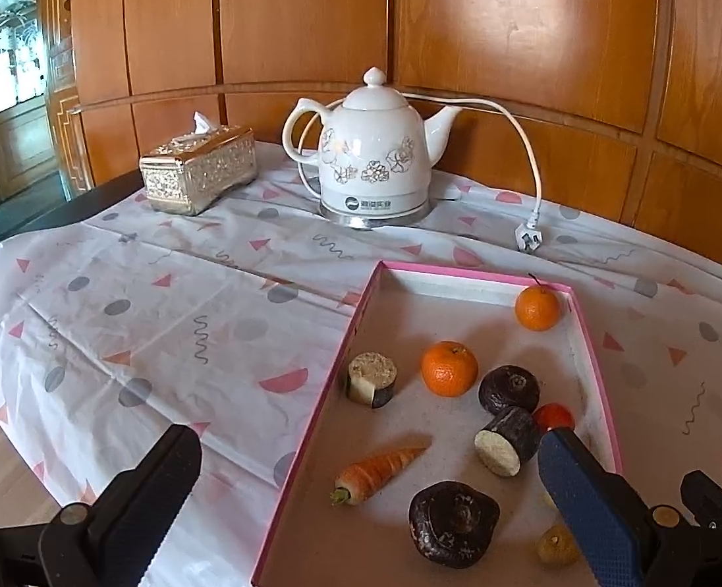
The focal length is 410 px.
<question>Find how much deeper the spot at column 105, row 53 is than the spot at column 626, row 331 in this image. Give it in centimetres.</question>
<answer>49.4 cm behind.</answer>
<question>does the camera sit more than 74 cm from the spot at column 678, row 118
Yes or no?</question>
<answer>No.</answer>
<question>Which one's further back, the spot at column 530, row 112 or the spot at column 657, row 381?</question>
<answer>The more distant is the spot at column 530, row 112.</answer>
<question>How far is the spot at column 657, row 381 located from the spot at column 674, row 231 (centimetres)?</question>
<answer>Approximately 29.9 cm.</answer>
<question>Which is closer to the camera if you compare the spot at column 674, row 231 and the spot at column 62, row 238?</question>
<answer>The closer one is the spot at column 674, row 231.</answer>
